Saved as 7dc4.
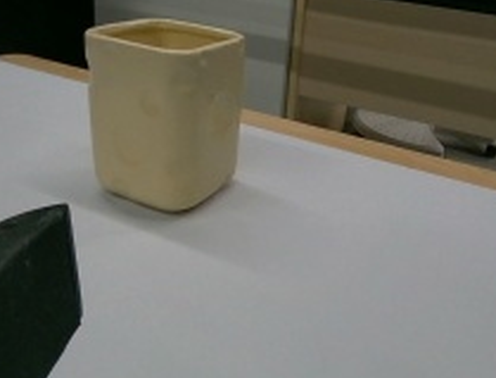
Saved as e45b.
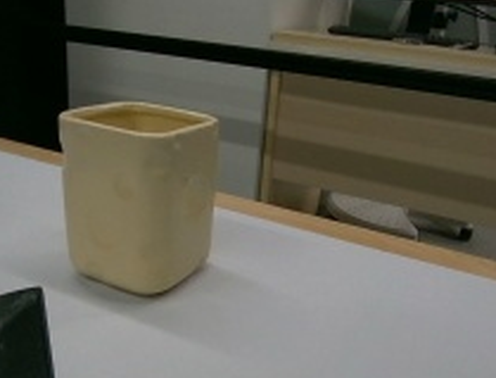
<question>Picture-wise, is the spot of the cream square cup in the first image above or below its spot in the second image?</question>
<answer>Above.</answer>
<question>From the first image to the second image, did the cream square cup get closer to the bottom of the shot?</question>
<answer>Yes.</answer>
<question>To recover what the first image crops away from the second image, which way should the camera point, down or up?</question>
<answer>Up.</answer>
